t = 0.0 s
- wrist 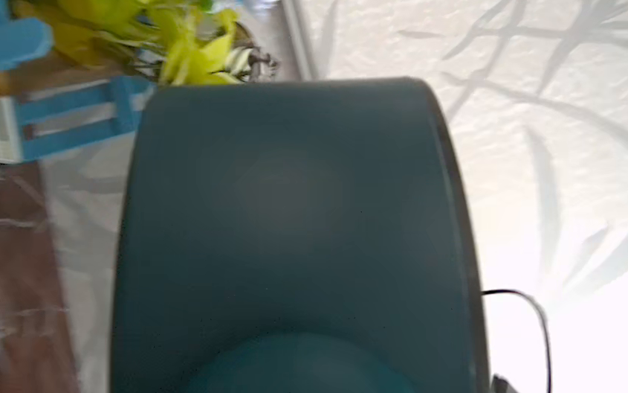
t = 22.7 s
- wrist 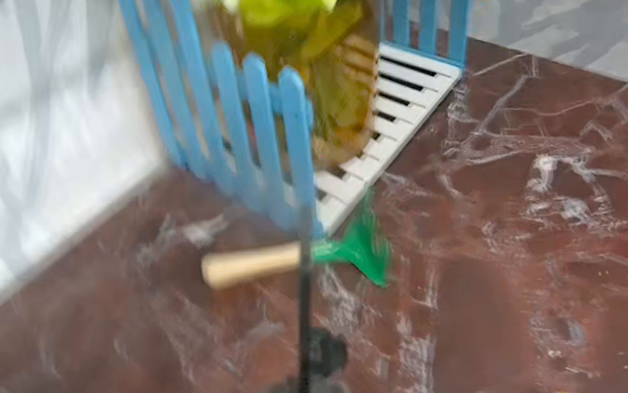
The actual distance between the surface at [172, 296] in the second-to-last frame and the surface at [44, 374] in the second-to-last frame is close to 22.4in.
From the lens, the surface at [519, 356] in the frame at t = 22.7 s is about 14.7in away.
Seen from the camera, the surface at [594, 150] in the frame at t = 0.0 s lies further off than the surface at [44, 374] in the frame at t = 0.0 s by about 8.9in.
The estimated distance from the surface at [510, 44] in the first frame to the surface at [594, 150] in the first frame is 7.8in.
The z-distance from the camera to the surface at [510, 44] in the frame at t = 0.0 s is 30.4in.
